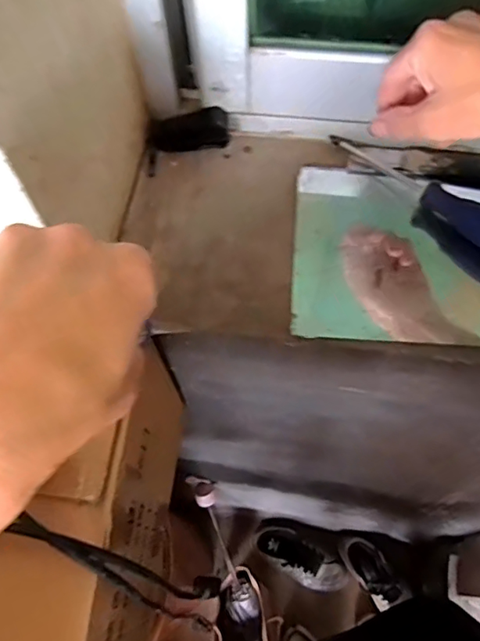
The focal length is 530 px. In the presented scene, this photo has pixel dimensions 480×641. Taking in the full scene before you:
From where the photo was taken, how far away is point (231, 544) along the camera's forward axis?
1297mm

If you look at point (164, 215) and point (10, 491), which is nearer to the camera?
point (10, 491)

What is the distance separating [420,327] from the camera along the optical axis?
1.767 ft

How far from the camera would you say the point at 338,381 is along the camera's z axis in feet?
1.514

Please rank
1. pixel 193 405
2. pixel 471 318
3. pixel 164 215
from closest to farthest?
pixel 164 215 < pixel 471 318 < pixel 193 405

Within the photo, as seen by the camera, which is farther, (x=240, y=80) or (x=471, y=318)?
(x=471, y=318)

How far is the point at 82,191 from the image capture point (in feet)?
1.176

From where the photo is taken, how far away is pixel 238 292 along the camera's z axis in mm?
416

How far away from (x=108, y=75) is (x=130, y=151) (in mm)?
73

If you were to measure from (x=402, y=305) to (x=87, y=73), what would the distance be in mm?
361

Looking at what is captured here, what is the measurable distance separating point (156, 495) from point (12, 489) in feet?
1.084

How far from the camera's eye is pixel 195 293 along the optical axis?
0.416 m

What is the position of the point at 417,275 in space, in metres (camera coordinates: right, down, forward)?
(0.183, -0.046, 0.539)

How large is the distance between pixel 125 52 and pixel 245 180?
0.137 meters

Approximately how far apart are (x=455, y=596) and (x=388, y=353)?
87.1cm

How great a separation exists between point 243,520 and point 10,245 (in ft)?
4.141

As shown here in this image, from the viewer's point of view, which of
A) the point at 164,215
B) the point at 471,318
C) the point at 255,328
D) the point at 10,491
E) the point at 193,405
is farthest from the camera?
the point at 193,405

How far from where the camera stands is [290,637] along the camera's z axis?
1.192 metres

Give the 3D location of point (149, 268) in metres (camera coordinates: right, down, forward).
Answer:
(-0.035, -0.020, 0.202)

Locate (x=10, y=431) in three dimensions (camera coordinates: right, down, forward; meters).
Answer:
(-0.065, 0.031, 0.149)

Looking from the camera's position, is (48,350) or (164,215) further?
(164,215)

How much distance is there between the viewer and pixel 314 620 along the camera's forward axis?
125.1 cm

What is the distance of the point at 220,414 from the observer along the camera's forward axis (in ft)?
1.967
